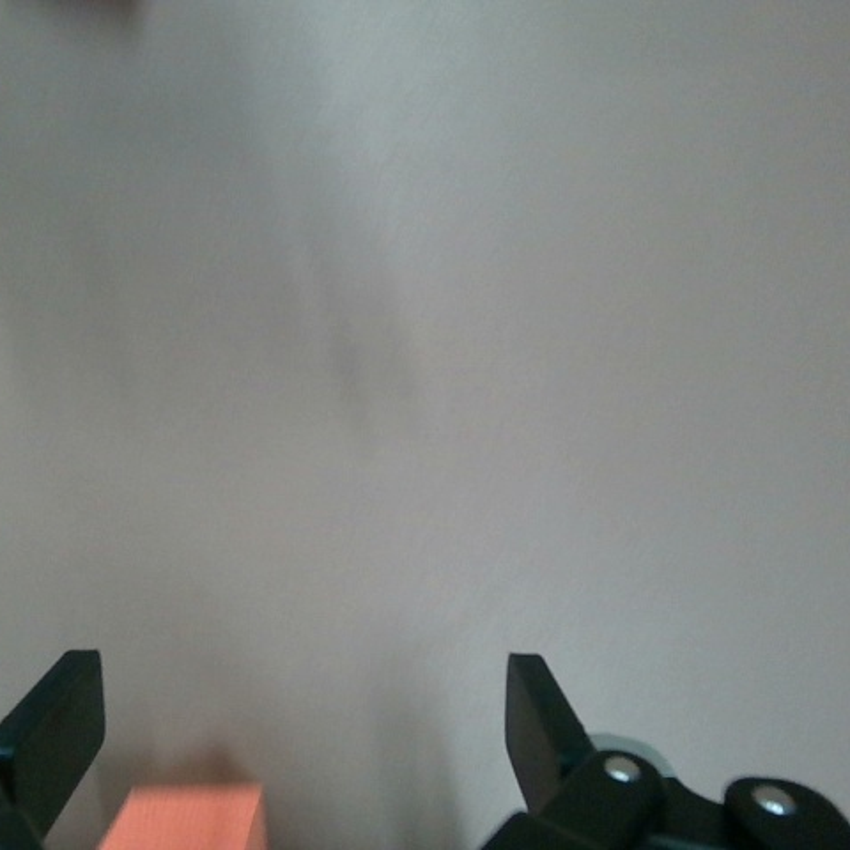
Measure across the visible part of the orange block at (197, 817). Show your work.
True size ≈ 6.2 cm
Endpoints: (117, 817), (262, 817)
Size in the image = 262 - 117 = 145 px
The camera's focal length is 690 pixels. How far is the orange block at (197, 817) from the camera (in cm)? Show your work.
Depth = focal length × true size / size in the image = 690 × 6.2 / 145 = 29.5 cm
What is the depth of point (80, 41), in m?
0.29
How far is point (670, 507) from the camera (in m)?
0.29
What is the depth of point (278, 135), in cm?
29.0
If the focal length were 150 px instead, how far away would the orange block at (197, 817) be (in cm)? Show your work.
Depth = focal length × true size / size in the image = 150 × 6.2 / 145 = 6.4 cm
